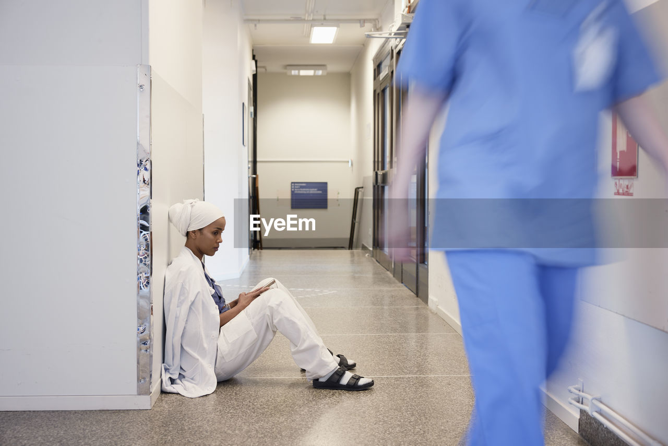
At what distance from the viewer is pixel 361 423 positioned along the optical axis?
221 centimetres

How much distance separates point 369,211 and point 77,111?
6896 mm

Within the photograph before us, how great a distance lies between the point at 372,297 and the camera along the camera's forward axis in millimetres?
5031

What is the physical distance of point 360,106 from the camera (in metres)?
9.66

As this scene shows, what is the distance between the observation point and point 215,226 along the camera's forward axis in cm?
262

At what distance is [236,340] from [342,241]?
9.41m

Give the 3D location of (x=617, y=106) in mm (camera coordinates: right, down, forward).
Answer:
(545, -223, 1151)

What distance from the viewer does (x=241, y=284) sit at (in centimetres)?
572

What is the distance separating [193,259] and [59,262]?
0.53m

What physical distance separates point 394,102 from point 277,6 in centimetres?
225

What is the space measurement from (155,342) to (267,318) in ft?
1.52

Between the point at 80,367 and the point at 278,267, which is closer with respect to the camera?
the point at 80,367

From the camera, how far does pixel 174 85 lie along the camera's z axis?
110 inches

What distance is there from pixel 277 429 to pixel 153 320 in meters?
0.66

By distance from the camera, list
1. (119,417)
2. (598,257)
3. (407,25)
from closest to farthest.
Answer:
(598,257)
(119,417)
(407,25)

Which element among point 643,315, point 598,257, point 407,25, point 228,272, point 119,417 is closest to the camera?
point 598,257

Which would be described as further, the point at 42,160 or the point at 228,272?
the point at 228,272

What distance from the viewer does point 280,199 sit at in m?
11.8

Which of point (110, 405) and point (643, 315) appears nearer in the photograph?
point (643, 315)

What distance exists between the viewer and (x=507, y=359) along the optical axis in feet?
3.33

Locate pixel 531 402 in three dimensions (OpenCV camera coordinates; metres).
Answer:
(0.33, 0.30, 1.01)

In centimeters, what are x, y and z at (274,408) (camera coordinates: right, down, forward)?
(-24, 74, 238)

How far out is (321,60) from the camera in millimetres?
10547
